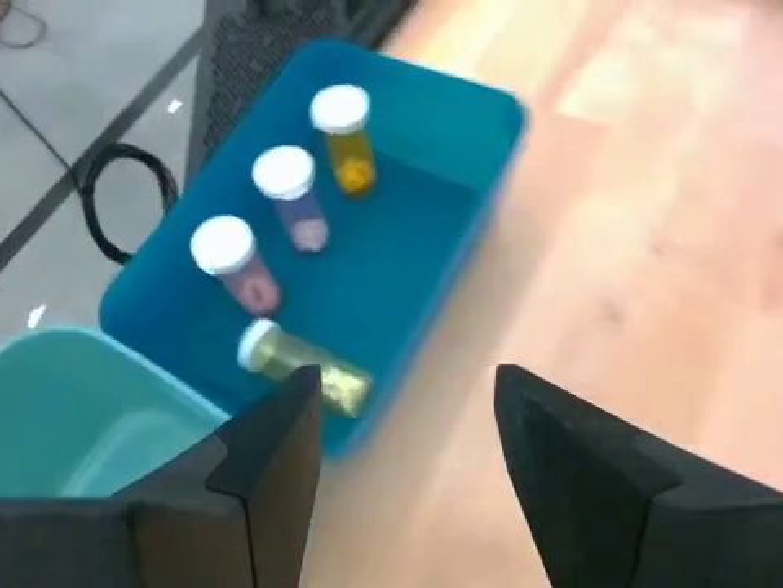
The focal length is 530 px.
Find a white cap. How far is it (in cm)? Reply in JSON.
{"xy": [343, 100], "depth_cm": 25.5}
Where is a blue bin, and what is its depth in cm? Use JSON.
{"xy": [367, 288], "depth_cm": 28.3}
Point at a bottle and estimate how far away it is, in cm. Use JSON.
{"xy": [222, 244], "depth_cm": 23.1}
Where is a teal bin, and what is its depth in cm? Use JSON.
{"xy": [70, 417], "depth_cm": 24.1}
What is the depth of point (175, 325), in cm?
26.8
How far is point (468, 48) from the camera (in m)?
0.345
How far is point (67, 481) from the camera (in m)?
0.252
